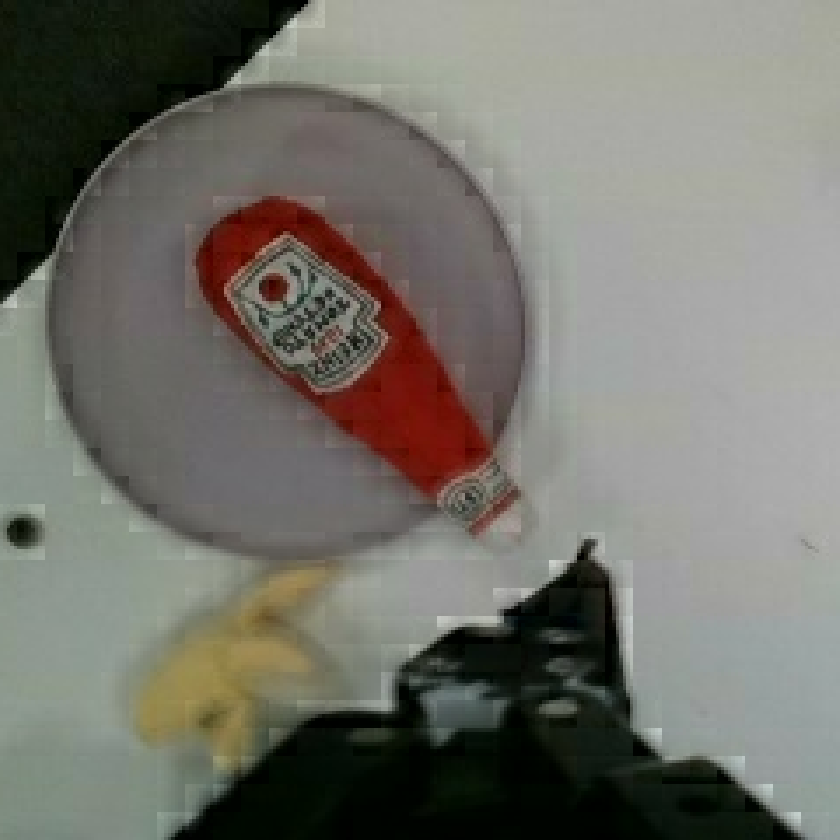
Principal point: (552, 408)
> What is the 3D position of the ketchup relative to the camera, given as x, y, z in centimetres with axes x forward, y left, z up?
(49.5, 9.2, 2.3)
